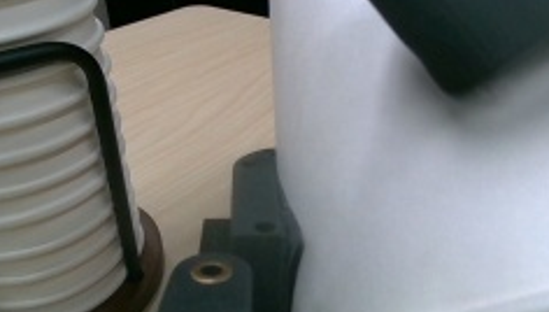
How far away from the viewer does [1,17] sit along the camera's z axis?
0.479 ft

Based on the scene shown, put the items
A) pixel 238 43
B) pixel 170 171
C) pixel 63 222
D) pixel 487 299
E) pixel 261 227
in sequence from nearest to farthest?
pixel 487 299
pixel 261 227
pixel 63 222
pixel 170 171
pixel 238 43

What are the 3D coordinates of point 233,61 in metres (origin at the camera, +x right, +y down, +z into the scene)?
(-0.040, -0.091, 0.487)

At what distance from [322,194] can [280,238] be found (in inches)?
0.43

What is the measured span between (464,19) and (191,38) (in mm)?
520

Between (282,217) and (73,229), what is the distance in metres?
0.131

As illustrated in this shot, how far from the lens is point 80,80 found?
0.565ft

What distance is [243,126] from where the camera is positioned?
0.377m

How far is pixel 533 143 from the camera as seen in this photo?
62 millimetres

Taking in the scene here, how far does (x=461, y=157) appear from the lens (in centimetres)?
6.6

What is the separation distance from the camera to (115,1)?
1475 millimetres

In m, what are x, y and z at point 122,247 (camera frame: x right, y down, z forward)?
(-0.067, 0.040, 0.217)

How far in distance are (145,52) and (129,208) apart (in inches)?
13.39

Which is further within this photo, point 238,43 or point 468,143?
point 238,43

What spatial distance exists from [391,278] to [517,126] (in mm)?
25

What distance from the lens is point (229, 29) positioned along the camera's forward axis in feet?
1.883

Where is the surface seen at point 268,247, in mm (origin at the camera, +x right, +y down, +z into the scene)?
(-1, 15, 80)

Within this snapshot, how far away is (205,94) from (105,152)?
24.2 cm

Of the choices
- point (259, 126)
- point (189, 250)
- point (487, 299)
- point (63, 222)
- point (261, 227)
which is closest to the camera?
point (487, 299)

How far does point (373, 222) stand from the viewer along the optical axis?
0.074 meters

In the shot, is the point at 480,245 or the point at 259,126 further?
the point at 259,126

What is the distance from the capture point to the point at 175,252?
0.857 ft

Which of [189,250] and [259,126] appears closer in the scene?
[189,250]
